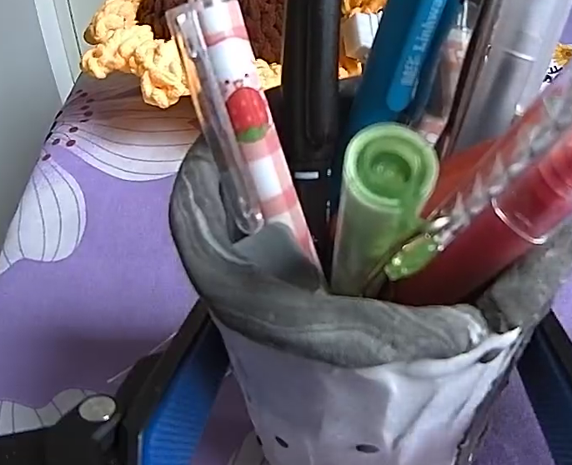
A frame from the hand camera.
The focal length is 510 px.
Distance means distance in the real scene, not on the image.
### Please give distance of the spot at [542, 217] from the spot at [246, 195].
1.9 in

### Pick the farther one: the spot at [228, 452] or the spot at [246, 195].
the spot at [228, 452]

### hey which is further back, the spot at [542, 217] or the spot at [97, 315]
the spot at [97, 315]

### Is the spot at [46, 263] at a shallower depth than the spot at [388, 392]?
no

